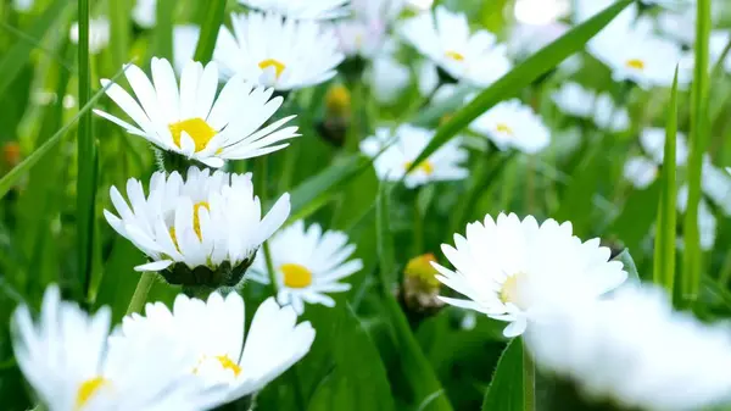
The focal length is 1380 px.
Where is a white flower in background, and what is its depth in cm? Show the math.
Pixel: (199, 114)
Edge pixels: (101, 84), (296, 135)
Size in the image = sqrt((296 - 101)**2 + (135 - 84)**2) = 202 px
Actual size ~ 2.5 cm
Depth = focal length * actual size / size in the image = 1380 * 2.5 / 202 = 17.1 cm
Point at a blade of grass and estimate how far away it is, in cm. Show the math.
Pixel: (668, 203)
Edge pixels: (668, 293), (675, 68)
Size in the image = sqrt((675 - 668)**2 + (293 - 68)**2) = 225 px
Actual size ~ 3.0 cm
Depth = focal length * actual size / size in the image = 1380 * 3.0 / 225 = 18.4 cm
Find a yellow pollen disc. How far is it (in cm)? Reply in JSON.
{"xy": [194, 132], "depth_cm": 17.1}
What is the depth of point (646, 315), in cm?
12.3
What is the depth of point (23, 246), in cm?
24.1
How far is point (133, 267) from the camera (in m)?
0.190
